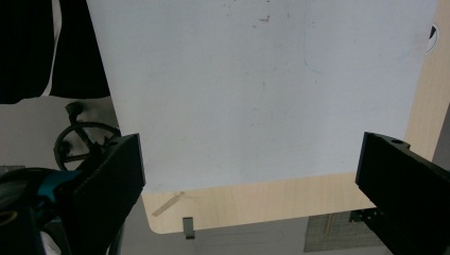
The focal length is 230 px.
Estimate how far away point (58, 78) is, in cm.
43.7
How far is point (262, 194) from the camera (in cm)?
48.1
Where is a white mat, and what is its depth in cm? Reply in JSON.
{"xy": [255, 84], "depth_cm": 37.6}
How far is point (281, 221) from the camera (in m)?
1.45
